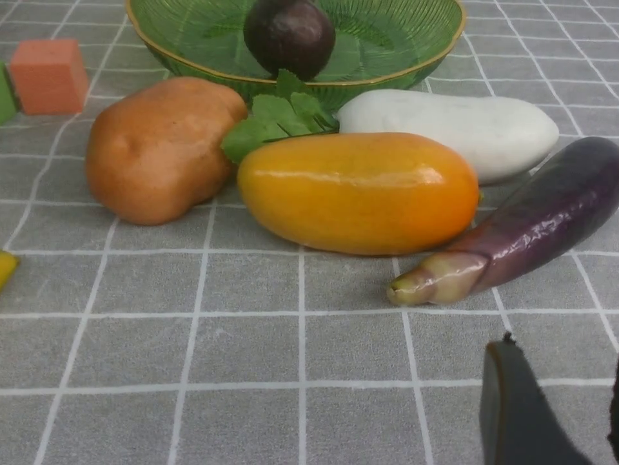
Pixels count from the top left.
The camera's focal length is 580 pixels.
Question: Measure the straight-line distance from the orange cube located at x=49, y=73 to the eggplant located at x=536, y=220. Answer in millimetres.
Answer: 303

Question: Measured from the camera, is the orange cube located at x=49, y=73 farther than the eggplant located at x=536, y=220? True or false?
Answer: True.

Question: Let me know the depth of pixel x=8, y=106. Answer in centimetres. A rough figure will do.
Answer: 39

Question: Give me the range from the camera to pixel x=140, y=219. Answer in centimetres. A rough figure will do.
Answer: 30

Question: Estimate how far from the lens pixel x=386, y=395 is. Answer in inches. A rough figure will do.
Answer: 9

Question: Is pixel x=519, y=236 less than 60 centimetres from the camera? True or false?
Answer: True.

